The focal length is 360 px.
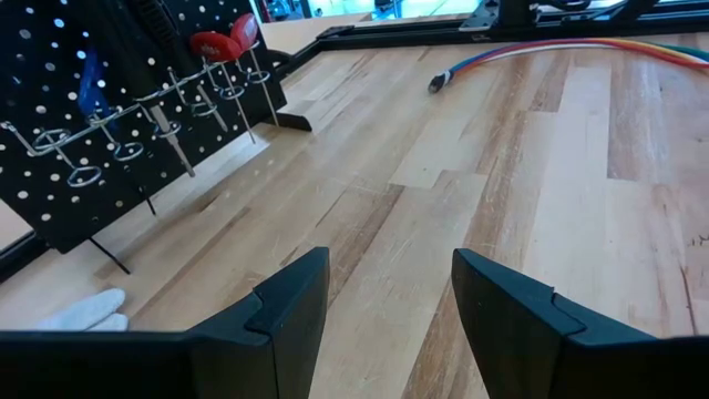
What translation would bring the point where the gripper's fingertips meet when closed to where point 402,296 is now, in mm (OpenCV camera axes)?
(21, 45, 138)

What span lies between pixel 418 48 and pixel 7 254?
2.032 ft

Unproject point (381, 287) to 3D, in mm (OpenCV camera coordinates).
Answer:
(17, 60, 257)

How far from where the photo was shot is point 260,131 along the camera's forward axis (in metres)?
0.499

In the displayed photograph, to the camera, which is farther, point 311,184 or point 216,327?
point 311,184

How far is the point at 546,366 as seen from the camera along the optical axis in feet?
0.200

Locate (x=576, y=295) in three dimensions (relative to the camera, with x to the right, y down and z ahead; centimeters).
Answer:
(13.6, 5.7, 22.1)

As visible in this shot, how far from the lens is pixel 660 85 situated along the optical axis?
0.379m

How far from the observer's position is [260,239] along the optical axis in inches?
12.77

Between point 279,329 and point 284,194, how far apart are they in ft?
1.037

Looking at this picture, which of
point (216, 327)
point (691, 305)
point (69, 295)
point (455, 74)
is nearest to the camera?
point (216, 327)

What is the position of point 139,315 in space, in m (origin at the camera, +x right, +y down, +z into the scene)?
(-0.175, 0.090, 0.285)

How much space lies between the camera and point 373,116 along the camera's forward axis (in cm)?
46.0

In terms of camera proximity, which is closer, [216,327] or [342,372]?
[216,327]

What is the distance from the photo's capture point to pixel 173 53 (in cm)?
33.5

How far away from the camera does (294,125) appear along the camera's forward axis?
0.484m

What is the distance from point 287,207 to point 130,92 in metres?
0.174

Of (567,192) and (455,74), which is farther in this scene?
(455,74)

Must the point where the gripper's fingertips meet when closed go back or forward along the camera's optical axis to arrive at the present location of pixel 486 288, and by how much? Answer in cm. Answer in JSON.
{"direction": "back", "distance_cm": 2.8}

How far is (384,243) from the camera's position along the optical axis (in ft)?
0.947

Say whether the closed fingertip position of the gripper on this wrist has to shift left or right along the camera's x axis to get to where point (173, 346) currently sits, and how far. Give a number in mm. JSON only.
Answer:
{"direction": "left", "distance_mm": 28}

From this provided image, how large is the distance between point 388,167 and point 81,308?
296 mm

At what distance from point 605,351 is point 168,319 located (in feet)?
0.974

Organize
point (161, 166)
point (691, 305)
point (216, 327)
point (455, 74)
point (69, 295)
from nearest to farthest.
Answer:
point (216, 327)
point (691, 305)
point (69, 295)
point (161, 166)
point (455, 74)

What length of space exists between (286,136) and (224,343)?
446mm

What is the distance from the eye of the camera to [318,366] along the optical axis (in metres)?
0.221

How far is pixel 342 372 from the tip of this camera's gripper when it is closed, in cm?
13.6
